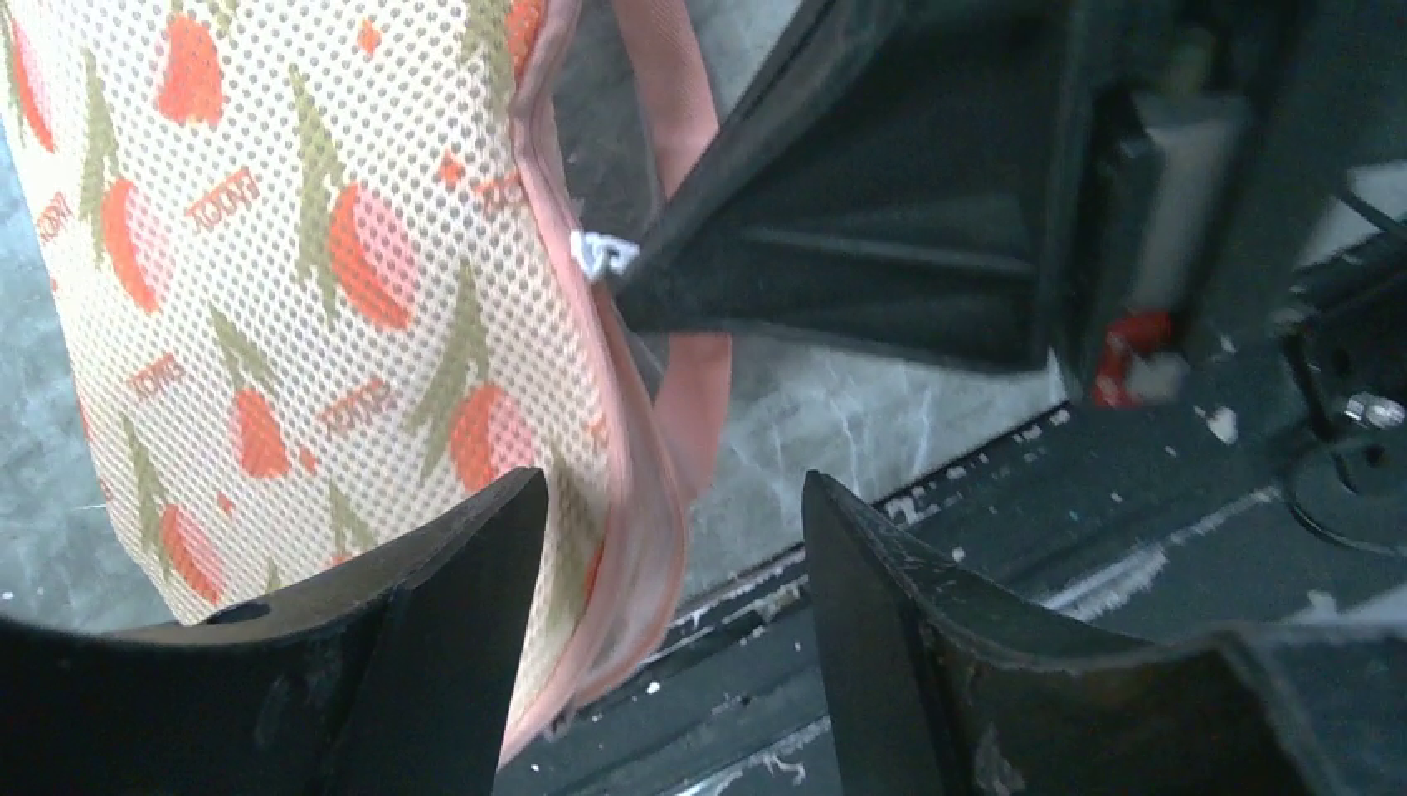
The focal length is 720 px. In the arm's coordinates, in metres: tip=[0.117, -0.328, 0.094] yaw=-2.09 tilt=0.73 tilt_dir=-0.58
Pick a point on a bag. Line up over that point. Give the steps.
Bag: at (349, 344)
Spot straight below the gripper: (671, 476)
Error right in the picture ≈ -0.071 m
Error up in the picture ≈ 0.027 m
Picture right, in the arm's axes = (cos(yaw), sin(yaw)) = (cos(-2.09), sin(-2.09)) = (-0.496, -0.868)
Picture up, in the arm's axes = (-sin(yaw), cos(yaw)) = (0.868, -0.496)
Move = error right × picture right + error up × picture up = -0.071 × (-0.496, -0.868) + 0.027 × (0.868, -0.496) = (0.059, 0.048) m
Target = tip + move = (0.117, -0.328) + (0.059, 0.048) = (0.176, -0.280) m
Distance to move = √(0.059² + 0.048²) = 0.076 m
Lined up before moving (within 0.02 m)? 0.076 ≥ 0.02, so no
